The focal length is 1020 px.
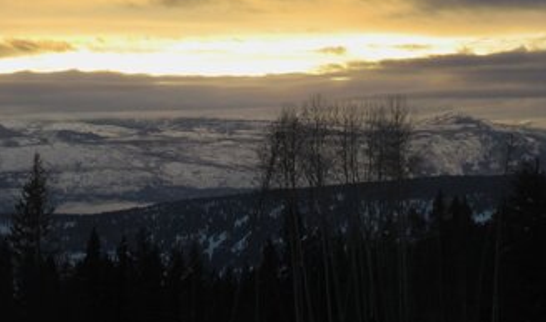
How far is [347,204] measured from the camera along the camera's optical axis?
157 ft

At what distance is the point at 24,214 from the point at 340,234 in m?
20.0

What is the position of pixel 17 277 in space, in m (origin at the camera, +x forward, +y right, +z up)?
(63.49, -16.05, -7.35)

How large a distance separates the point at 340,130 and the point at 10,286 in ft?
63.1

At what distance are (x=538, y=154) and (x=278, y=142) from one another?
2705 centimetres

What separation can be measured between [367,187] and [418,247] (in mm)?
15757

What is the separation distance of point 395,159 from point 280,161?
5.86 meters

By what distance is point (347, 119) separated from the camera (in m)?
46.5

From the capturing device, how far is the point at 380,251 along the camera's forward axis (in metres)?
49.0

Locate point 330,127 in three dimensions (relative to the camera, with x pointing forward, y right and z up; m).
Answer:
(48.34, 2.67, 1.56)

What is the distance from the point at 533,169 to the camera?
63.4 metres

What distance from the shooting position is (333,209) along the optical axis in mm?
60662

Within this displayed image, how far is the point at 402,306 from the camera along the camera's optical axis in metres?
45.6

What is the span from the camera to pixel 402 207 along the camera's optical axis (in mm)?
45254

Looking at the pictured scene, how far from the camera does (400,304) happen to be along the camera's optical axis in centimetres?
4498

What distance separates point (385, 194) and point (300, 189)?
7086mm

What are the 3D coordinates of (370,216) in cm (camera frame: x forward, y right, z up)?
(4657, 434, -246)

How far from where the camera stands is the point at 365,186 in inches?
1849
